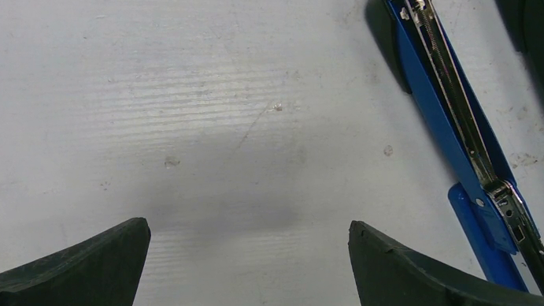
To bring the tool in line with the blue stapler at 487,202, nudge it right.
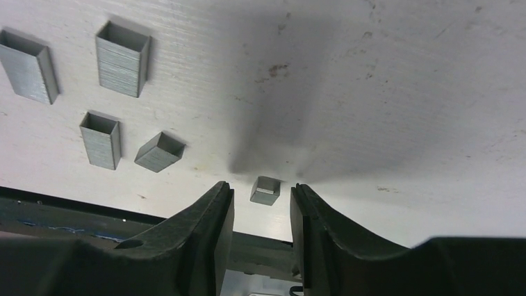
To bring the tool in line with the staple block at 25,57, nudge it left.
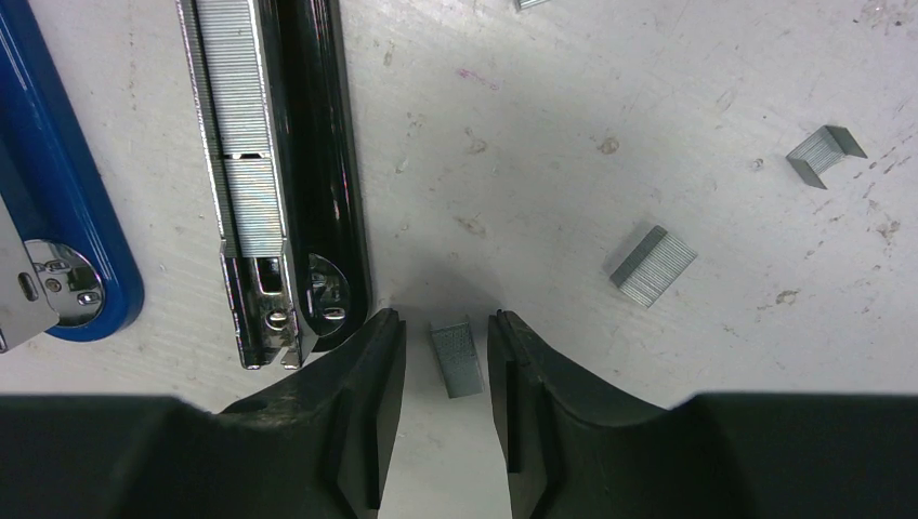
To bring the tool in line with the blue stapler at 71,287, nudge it left.
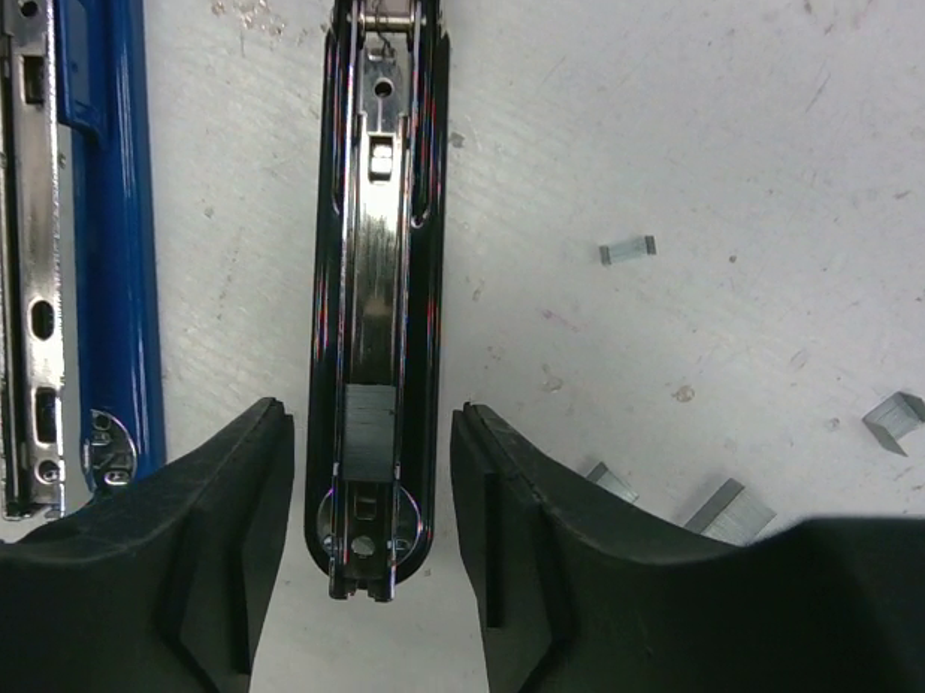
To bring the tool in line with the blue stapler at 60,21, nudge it left.
